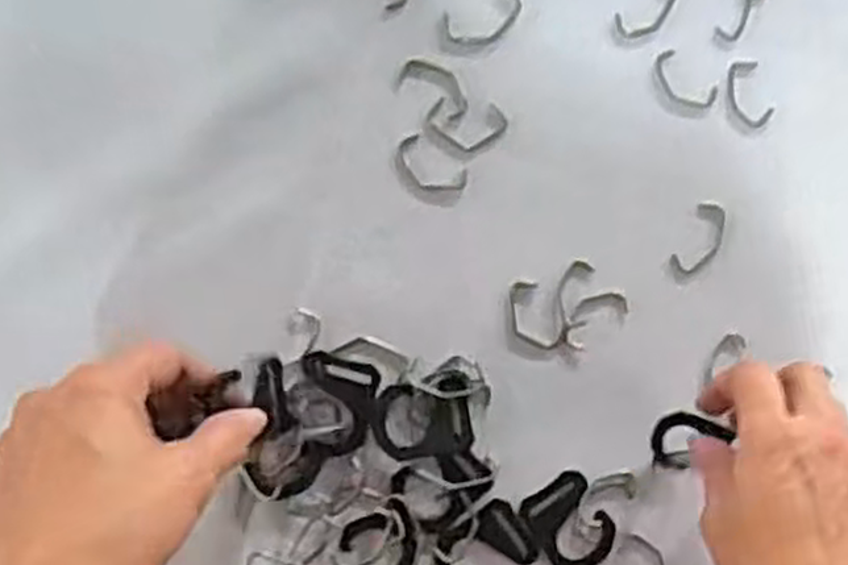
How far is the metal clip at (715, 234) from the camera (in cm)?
48.1
